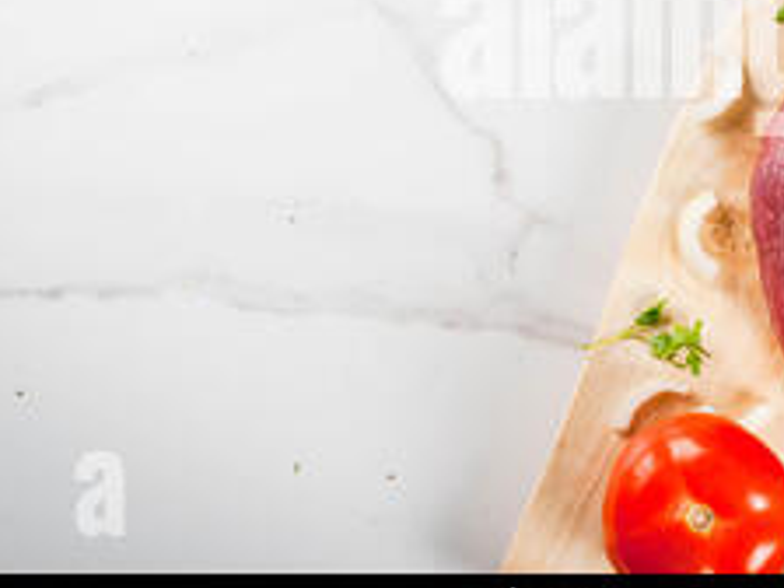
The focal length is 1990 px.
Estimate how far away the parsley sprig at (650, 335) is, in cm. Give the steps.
Endpoints: (592, 343), (702, 368)
Physical size ≈ 4.1 cm
Size in pixels = √((702 - 592)² + (368 - 343)²) = 113 px
Distance from the camera = focal length · physical size / size in pixels = 1990 · 4.1 / 113 = 72.2 cm
